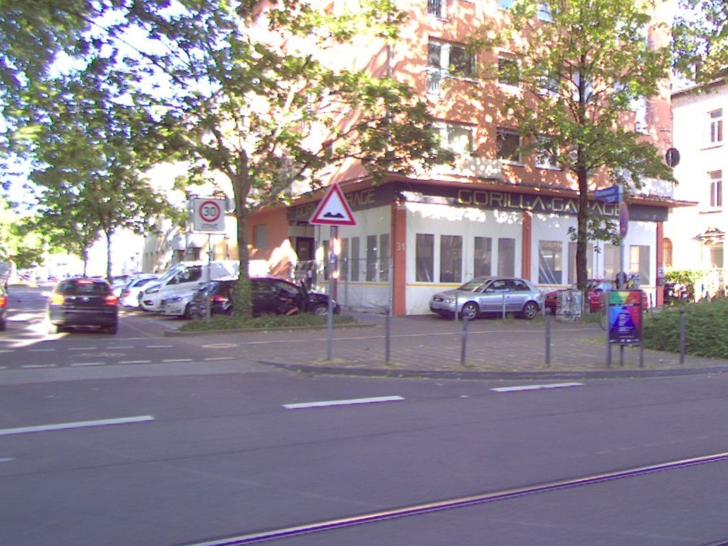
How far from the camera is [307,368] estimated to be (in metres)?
12.1

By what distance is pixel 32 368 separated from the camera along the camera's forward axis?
11.3 meters

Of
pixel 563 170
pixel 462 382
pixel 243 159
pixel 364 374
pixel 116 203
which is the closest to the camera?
pixel 462 382

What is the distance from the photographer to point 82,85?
20879 millimetres

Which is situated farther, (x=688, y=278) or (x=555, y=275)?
(x=688, y=278)

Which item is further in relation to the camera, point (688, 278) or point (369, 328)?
point (688, 278)

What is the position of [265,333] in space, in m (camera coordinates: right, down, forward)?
(-2.32, 1.37, 17.08)

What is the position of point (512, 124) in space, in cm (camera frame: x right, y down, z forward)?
(570, -548, 2619)

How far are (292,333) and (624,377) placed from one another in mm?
8852

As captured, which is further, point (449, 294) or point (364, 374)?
point (449, 294)

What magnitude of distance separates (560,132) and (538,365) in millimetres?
13259

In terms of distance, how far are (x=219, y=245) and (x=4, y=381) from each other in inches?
1442

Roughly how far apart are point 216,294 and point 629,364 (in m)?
13.2

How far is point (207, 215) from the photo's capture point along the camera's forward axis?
61.2 feet

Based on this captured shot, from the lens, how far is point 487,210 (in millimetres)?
25924

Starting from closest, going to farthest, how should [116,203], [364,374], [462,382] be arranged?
[462,382] < [364,374] < [116,203]

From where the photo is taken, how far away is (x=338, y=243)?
29.5 metres

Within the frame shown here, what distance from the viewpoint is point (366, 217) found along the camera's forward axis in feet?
87.4

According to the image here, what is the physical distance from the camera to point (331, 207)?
1250cm

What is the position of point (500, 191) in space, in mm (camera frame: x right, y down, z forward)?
(5160, -2970, 25722)

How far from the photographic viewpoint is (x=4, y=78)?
31198 millimetres

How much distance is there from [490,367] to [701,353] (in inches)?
178

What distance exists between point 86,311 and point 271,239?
17479mm
